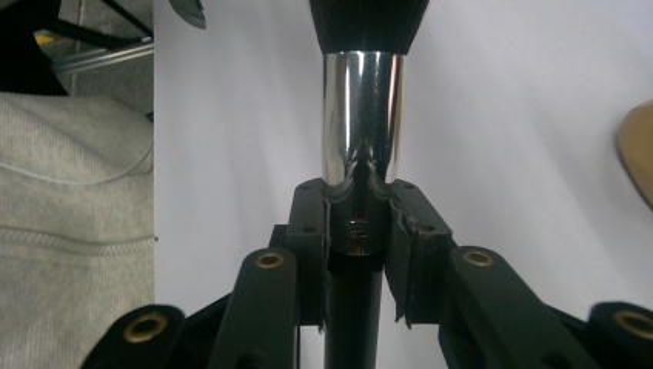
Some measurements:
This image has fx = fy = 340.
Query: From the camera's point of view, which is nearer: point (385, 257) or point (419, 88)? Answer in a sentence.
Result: It looks like point (385, 257) is nearer.
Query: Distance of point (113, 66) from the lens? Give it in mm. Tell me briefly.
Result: Around 1294 millimetres.
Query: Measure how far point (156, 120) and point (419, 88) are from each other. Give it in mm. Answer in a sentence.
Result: My estimate is 195 millimetres.
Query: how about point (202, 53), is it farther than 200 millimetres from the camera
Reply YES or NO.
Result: YES
